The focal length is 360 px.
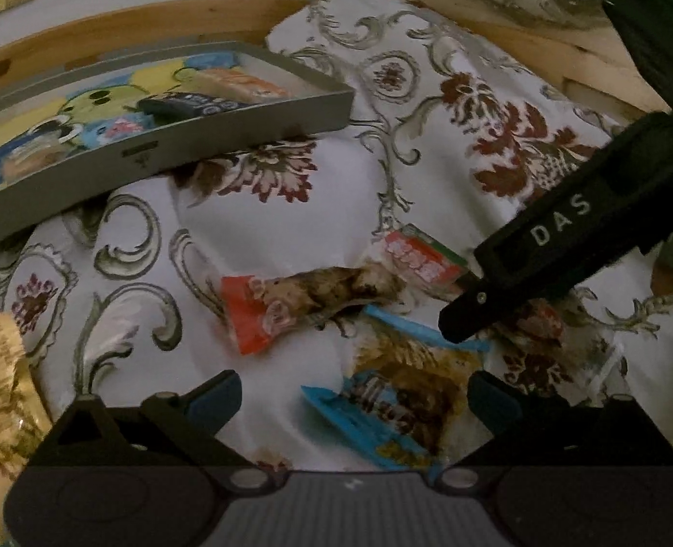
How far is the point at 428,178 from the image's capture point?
28.1 cm

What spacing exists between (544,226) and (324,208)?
0.544 ft

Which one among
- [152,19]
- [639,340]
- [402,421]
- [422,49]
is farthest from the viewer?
[152,19]

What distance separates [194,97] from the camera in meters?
0.248

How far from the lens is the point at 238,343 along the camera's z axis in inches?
6.97

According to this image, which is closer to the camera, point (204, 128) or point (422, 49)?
point (204, 128)

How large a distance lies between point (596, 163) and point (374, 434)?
0.131m

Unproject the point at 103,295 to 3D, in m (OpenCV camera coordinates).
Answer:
(-0.117, 0.010, 0.153)

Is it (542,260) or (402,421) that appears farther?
(402,421)

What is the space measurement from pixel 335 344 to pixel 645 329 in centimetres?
21.3

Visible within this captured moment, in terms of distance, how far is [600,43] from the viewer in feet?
1.050

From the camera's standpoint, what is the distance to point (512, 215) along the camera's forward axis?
0.218 meters

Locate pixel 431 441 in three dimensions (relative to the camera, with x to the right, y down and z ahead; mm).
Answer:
(39, 69, 134)

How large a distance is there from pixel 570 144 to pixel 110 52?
20.29 inches

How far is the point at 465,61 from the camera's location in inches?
10.88

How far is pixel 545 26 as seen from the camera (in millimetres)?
369

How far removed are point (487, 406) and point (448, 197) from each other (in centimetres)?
18.1

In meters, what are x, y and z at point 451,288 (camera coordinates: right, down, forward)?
(0.070, 0.009, 0.210)

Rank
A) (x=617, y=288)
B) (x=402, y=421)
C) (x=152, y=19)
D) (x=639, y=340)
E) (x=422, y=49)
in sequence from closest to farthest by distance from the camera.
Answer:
(x=402, y=421)
(x=639, y=340)
(x=617, y=288)
(x=422, y=49)
(x=152, y=19)

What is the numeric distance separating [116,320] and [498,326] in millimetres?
198

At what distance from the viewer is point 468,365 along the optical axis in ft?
0.556

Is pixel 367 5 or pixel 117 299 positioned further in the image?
pixel 367 5

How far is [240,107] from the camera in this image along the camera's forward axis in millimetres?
232
